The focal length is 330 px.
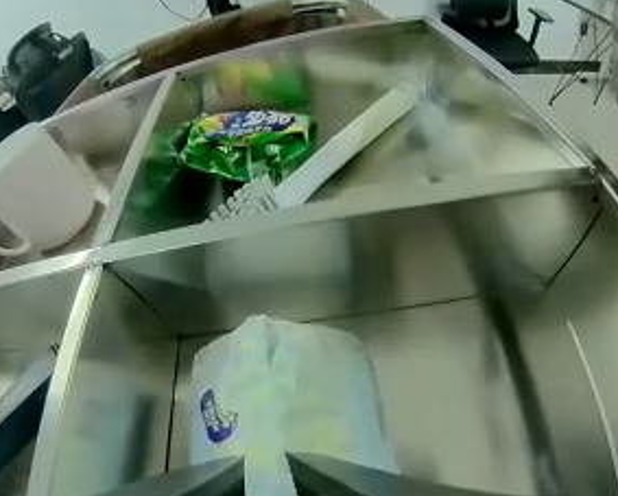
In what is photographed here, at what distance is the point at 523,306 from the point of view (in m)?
0.17

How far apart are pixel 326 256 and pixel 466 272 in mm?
76

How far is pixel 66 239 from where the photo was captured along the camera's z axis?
0.25 m

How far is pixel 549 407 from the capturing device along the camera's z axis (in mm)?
138

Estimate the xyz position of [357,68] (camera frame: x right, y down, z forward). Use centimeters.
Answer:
(4.5, -16.1, 28.2)

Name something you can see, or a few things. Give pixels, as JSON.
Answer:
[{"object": "soft white packet", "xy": [280, 385]}]

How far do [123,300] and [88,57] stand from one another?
5.738 ft

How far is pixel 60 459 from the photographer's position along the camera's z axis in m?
0.09

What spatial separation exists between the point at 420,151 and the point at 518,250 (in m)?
0.15

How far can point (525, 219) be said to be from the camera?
5.47 inches

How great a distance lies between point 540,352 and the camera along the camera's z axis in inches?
6.12

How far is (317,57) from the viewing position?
0.27 meters

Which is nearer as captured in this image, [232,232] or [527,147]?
[232,232]

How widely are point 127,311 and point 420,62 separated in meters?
0.30

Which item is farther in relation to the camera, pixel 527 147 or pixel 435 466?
pixel 527 147

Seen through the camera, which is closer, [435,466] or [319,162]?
[435,466]

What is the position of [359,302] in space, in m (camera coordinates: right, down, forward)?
(0.027, 0.029, 0.176)

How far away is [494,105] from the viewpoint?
192 millimetres
